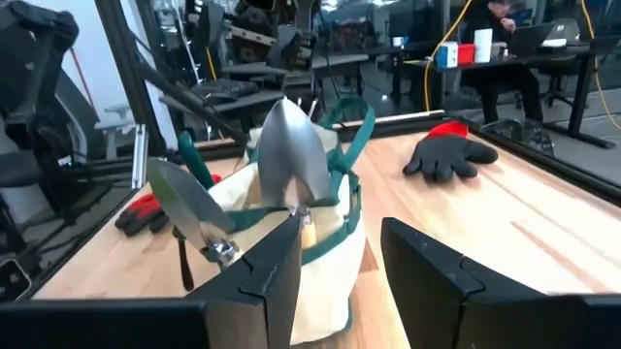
Between pixel (x=427, y=21) and pixel (x=61, y=100), what's closest to the camera? Reply in plain English. Between pixel (x=427, y=21) and pixel (x=61, y=100), the one closer to the camera is pixel (x=61, y=100).
Pixel (x=539, y=203) closer than 0.8 ft to the lens? (Y/N) N.
How much distance separates the camera from pixel (x=506, y=66)? Reply in plain English. Pixel (x=506, y=66) has a depth from the camera of 8.2 ft.
How far back from the lens is pixel (x=198, y=208)? Reply in plain English. The camera is separated from pixel (x=198, y=208) by 0.6 ft.
